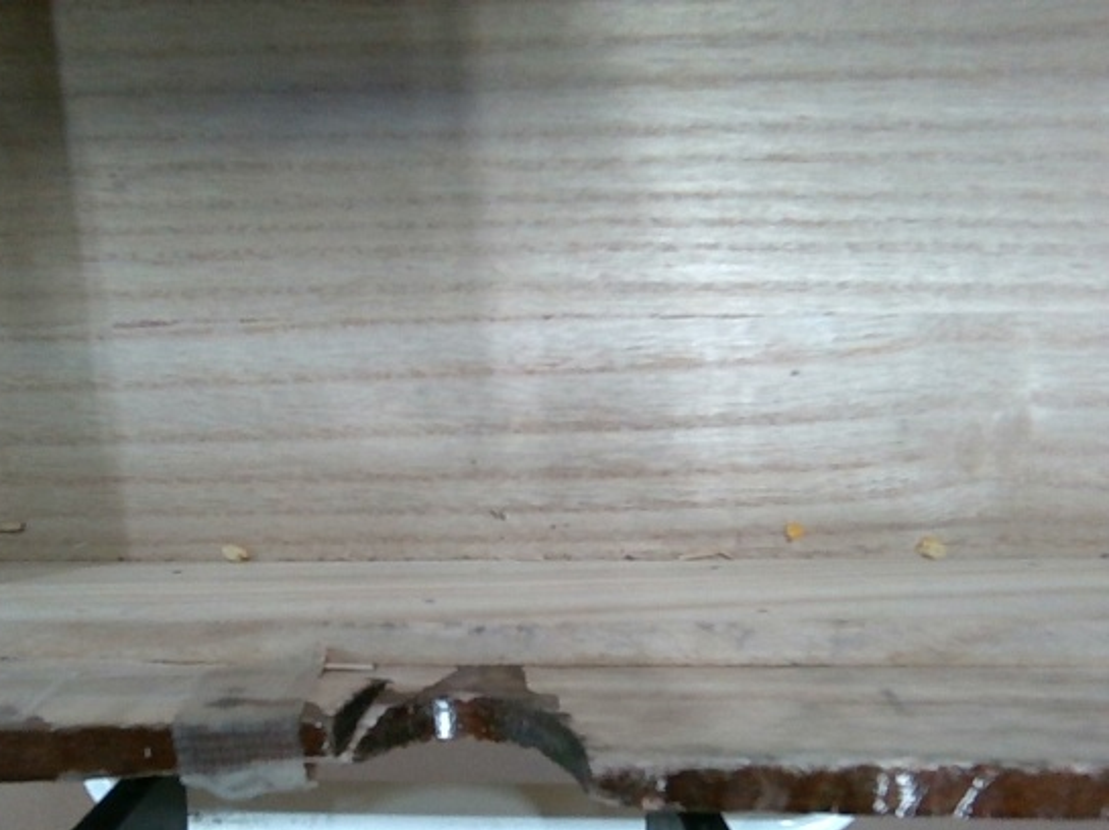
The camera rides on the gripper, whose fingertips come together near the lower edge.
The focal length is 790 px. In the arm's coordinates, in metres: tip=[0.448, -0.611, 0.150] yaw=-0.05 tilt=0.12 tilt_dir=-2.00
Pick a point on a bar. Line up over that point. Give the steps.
Bar: at (479, 826)
Going straight down, the gripper lands at: (430, 709)
Error right in the picture ≈ 0.012 m
Error up in the picture ≈ -0.028 m
Picture right, in the arm's axes = (cos(yaw), sin(yaw)) = (cos(-0.05), sin(-0.05)) = (0.999, -0.050)
Picture up, in the arm's axes = (-sin(yaw), cos(yaw)) = (0.050, 0.999)
Move = error right × picture right + error up × picture up = 0.012 × (0.999, -0.050) + (-0.028) × (0.050, 0.999) = (0.011, -0.029) m
New position = tip + move = (0.448, -0.611) + (0.011, -0.029) = (0.459, -0.640) m
Length of the move = √(0.011² + (-0.029)²) = 0.031 m
Lined up already (within 0.02 m)? 0.031 ≥ 0.02, so no
